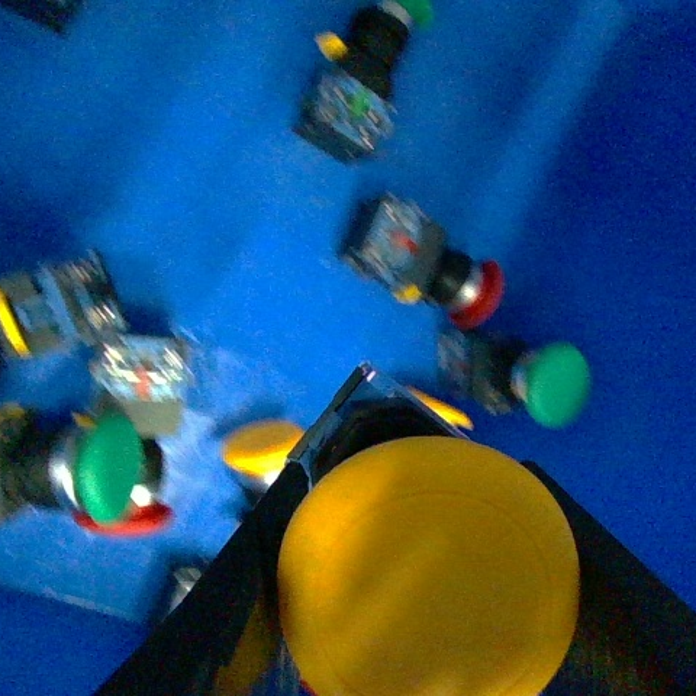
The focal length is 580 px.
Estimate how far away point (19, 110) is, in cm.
20.9
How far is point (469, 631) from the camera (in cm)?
6.8
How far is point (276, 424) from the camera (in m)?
0.260
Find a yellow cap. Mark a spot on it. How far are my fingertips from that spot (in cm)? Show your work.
Where the fingertips would meet: at (400, 478), depth ≈ 10.2 cm
Yellow cap: at (428, 561), depth ≈ 6.9 cm
Forward = object depth − fingertip depth = 6.9 − 10.2 = -3.3 cm
Right of the fingertips ≈ 0.1 cm
Down from the fingertips ≈ 0.3 cm
Straight-line distance = √(forward² + right² + down²) = √((-3.3)² + 0.1² + 0.3²) = 3.3 cm
